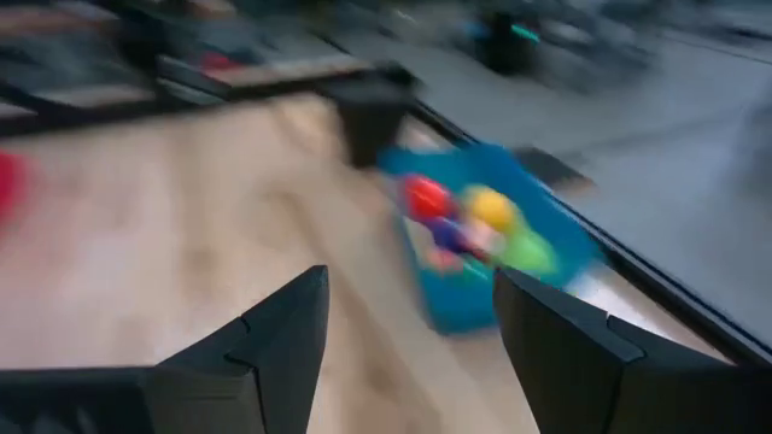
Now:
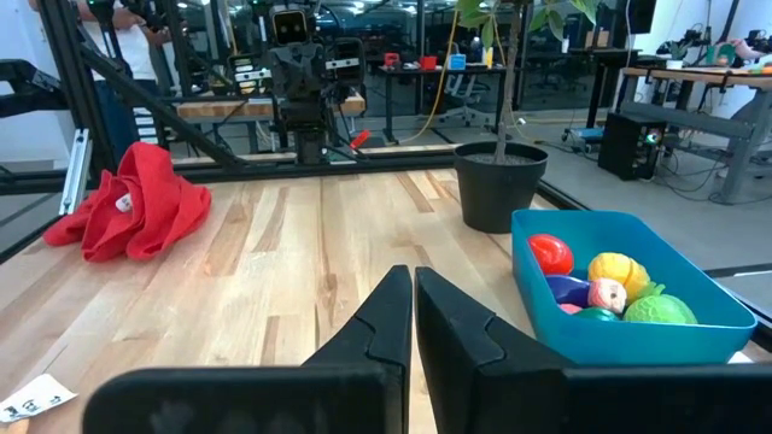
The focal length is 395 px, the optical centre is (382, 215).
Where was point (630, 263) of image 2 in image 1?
[499, 198]
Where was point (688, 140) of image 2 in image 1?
[554, 33]
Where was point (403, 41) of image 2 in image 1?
out of view
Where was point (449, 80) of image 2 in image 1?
out of view
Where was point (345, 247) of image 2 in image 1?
[211, 210]
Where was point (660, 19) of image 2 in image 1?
out of view
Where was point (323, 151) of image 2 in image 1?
[172, 85]
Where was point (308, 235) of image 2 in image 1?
[164, 200]
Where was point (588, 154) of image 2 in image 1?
[469, 51]
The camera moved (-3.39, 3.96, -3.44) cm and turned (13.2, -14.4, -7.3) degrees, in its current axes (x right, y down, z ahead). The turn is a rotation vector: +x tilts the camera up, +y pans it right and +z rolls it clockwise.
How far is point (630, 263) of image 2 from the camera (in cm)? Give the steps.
In image 1: (499, 198)
Lens distortion: small
With the camera's turn undone = (499, 198) rotated by (-13.2, 14.4, 7.3) degrees = (618, 318)
Parallax in y = 318 - 263 = 55 px
Pixels from centre = 318 - 215 = 103 px
Depth = (focal length * move down - pixels from centre * move ahead) / parallax = (395 * 3.96 - 103 * (-3.44)) / 55 = (1564.2 - (-354.32)) / 55 = 1918.52 / 55 = 34.9 cm
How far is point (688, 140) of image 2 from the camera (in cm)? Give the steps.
In image 1: (554, 33)
Lens distortion: small
With the camera's turn undone = (554, 33) rotated by (-13.2, 14.4, 7.3) degrees = (689, 146)
Parallax in y = 146 - 140 = 6 px, too small to triangulate
Depth ~ 310.6 cm
